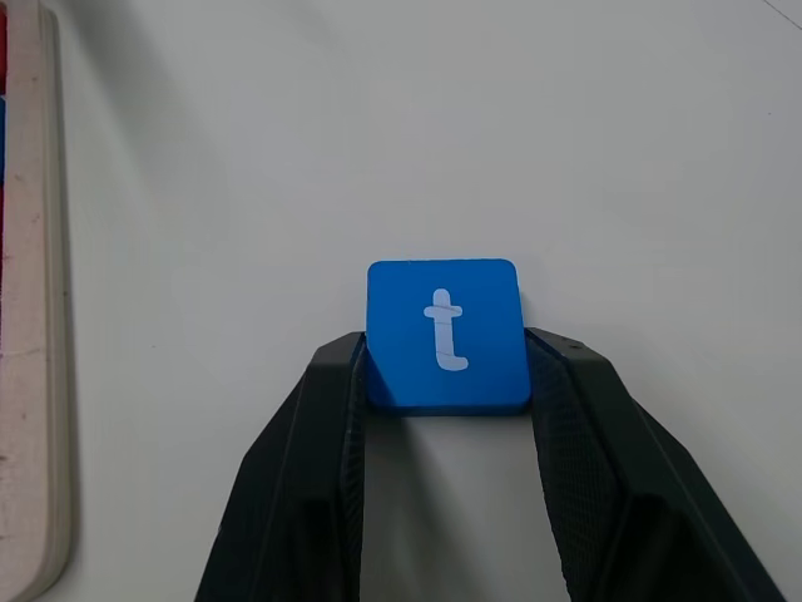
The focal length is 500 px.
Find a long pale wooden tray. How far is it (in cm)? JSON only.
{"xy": [34, 450], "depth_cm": 9.3}
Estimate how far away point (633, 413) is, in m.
0.067
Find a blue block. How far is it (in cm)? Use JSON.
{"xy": [446, 344], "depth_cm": 9.6}
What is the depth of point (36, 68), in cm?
14.6
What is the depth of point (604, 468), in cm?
6.3
